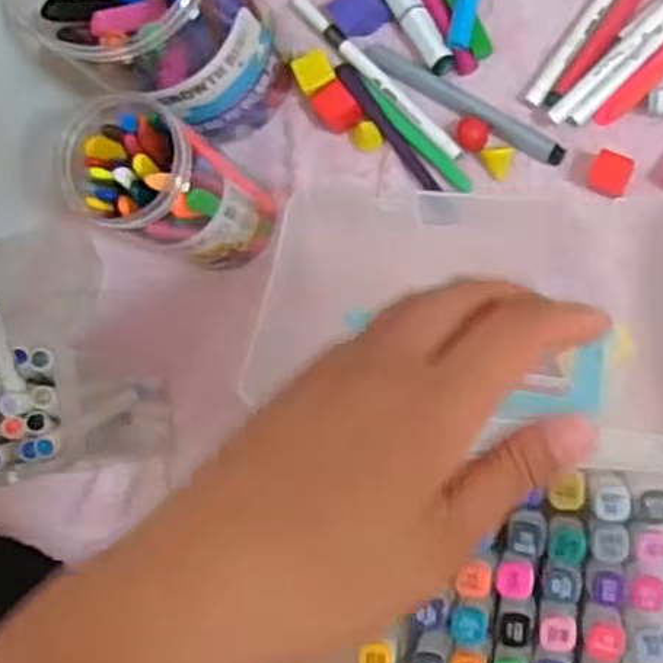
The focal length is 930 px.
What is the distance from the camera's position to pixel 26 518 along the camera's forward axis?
1.830 ft

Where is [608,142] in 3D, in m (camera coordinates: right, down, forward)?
(0.152, -0.104, 0.499)

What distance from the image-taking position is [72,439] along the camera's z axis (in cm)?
43.2

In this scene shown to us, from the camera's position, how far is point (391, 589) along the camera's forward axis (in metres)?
0.251

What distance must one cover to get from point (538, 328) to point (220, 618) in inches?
4.90

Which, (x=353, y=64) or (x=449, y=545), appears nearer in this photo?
(x=449, y=545)

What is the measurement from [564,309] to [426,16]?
0.288 metres

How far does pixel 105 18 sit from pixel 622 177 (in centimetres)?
27.3

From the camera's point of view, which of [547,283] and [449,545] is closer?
[449,545]

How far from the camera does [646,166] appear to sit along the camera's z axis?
49.6cm

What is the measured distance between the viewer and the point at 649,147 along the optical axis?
49.6 centimetres

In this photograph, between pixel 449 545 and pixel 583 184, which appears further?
pixel 583 184

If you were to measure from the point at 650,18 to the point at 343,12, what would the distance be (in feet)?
0.562

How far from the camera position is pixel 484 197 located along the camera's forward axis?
0.510m

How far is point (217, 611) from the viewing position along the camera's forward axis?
0.791ft

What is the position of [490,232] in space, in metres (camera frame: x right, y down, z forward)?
(0.088, -0.054, 0.505)

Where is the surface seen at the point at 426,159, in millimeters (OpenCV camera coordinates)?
(54, -96, 518)

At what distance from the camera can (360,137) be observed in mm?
531

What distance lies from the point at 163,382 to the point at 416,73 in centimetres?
23.0

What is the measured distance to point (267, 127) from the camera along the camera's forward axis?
554 mm

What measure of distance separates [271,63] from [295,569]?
0.349 meters
